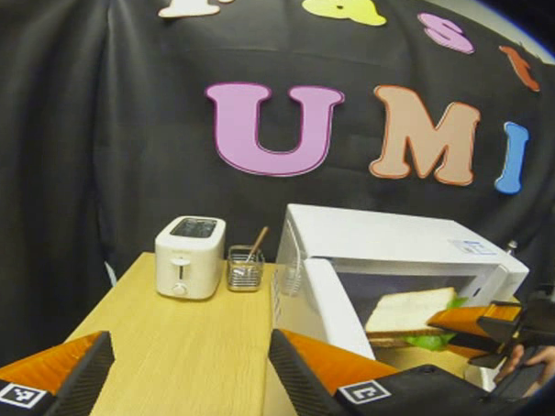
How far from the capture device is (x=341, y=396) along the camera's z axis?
0.246 ft

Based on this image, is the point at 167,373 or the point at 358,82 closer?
the point at 167,373

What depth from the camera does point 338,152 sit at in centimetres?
69.6

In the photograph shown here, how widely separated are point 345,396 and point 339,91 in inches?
28.50

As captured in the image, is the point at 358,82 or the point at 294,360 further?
the point at 358,82

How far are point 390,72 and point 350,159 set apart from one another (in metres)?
0.30

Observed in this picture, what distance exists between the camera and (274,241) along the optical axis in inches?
29.58

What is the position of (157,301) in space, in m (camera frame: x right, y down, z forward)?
(-0.242, 0.224, 0.541)

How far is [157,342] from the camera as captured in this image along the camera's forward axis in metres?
0.42

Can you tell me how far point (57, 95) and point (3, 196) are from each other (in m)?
0.30

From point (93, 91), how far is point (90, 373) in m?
0.80

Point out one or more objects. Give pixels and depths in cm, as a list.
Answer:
- wooden table [172, 367]: 36.7 cm

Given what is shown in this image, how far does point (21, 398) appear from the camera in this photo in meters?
0.04

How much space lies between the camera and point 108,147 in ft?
2.17

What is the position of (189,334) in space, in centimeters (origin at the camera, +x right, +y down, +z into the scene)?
(-14.5, 25.8, 45.8)

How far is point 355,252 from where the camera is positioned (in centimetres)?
37.3

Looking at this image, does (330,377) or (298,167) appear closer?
(330,377)

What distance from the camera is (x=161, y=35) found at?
639mm
